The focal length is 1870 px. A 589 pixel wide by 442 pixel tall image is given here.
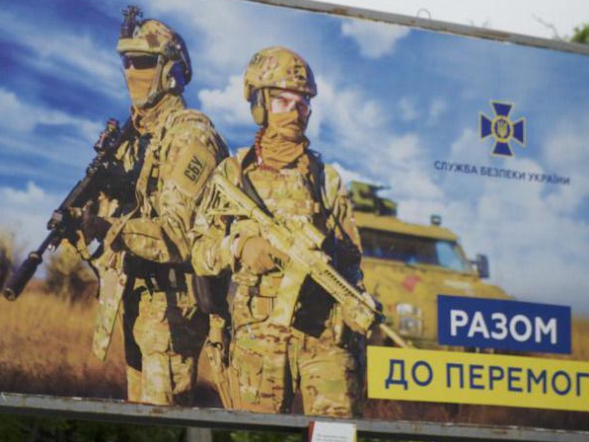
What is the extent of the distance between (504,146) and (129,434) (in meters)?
22.6

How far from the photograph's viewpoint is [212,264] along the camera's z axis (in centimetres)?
1585

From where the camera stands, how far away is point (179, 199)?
1585cm

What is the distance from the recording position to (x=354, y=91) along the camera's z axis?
55.4ft

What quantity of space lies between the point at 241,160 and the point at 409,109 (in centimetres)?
184

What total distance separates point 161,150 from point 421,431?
3.37 metres

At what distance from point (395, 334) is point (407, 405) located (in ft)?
2.07

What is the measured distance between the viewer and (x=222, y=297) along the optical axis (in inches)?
623

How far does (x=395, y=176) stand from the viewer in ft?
55.4

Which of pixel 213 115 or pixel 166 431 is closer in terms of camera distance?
pixel 213 115

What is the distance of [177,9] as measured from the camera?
1625cm

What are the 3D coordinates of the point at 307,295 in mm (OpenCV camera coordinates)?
(111, 643, 16169)

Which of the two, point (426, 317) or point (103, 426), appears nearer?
point (426, 317)

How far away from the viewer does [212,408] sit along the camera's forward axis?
51.3 ft

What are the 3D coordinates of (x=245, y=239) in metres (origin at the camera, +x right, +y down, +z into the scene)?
(-0.42, 0.16, 16.04)

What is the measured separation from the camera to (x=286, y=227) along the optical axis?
1624cm

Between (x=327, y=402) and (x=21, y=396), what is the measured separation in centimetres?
275

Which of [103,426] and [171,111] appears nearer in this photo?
[171,111]

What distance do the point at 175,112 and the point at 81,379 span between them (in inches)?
97.0

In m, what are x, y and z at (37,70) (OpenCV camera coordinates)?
(-2.12, -1.25, 15.45)

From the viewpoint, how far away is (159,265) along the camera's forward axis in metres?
15.7
